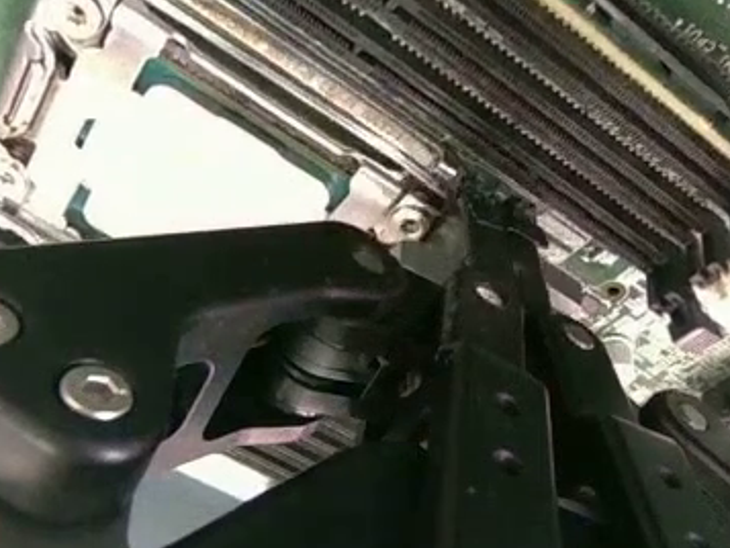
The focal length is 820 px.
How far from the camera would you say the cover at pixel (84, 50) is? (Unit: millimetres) 144 mm
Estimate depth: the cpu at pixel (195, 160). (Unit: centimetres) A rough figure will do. 15 cm
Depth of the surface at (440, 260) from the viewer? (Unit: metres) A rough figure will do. 0.14 m
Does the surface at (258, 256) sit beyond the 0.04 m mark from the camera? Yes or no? yes
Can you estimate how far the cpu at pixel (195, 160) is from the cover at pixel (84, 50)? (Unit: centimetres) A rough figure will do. 3 cm
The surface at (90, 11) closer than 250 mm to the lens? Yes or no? yes
